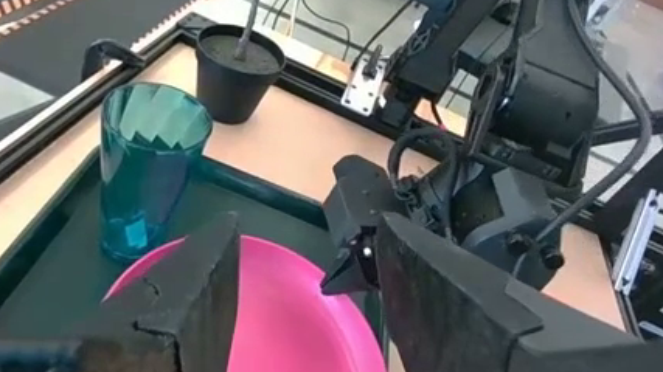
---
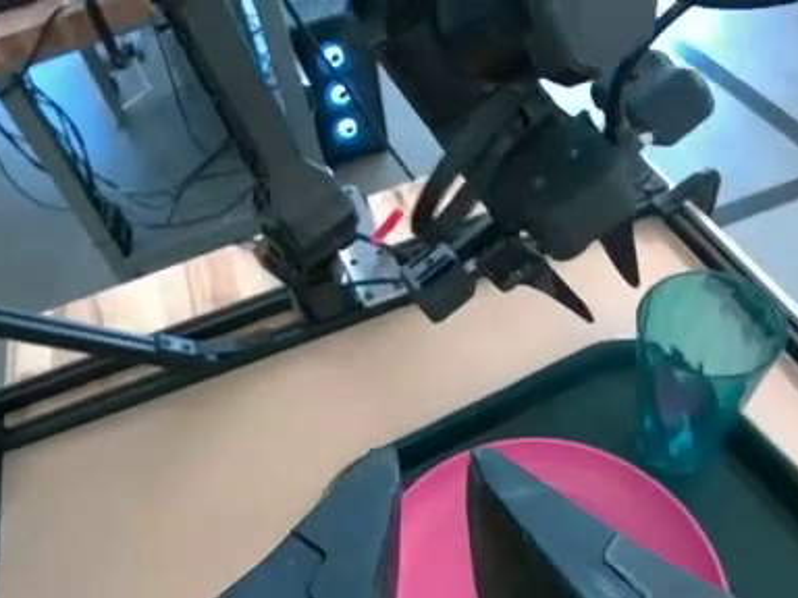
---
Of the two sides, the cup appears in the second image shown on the right.
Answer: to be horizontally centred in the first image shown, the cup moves right.
